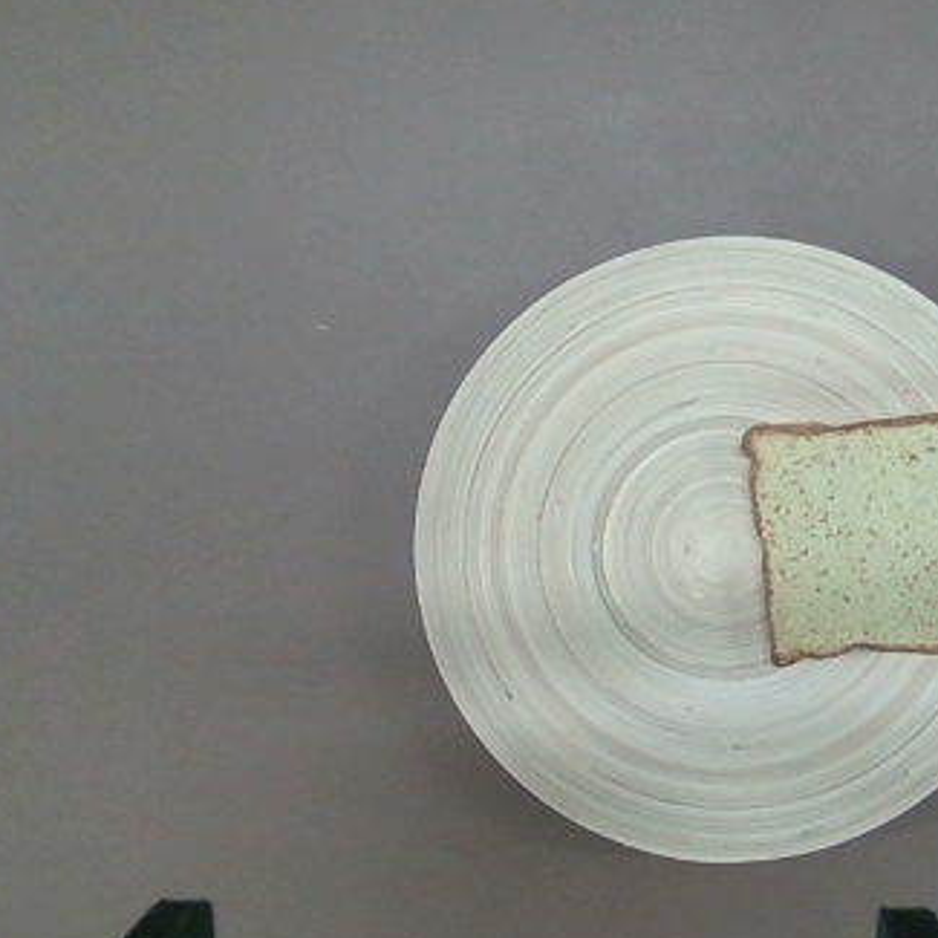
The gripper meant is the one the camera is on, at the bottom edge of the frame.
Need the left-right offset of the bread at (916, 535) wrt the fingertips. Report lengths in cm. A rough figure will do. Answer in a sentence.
The side-to-side move that centers the gripper on the bread at (916, 535) is 14 cm right.
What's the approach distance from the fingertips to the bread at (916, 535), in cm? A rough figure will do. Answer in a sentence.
Depth-wise, along the approach, the bread at (916, 535) lies in front of the fingers by 35 cm.
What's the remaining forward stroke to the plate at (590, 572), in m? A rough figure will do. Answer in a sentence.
Projected onto the approach axis, the distance from the fingertips to the plate at (590, 572) comes to 0.39 m.
